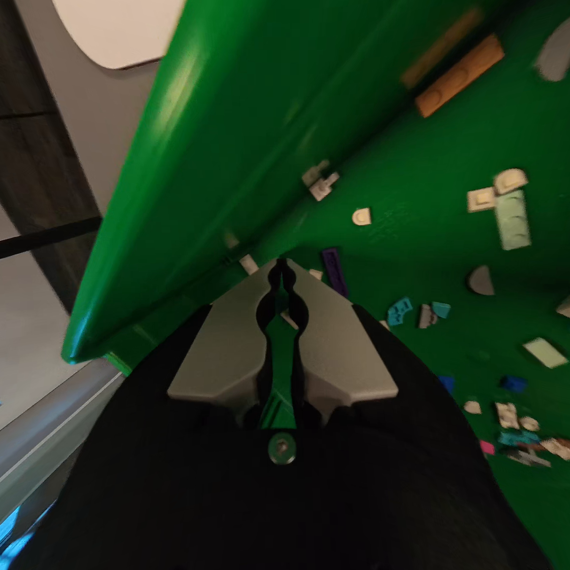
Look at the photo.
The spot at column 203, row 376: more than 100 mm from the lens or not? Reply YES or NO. NO
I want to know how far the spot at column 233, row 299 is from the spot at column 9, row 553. about 4268 mm
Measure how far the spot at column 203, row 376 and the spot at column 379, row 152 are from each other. about 113 mm
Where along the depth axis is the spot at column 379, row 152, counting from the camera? about 105 mm
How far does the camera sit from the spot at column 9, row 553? about 2291 mm
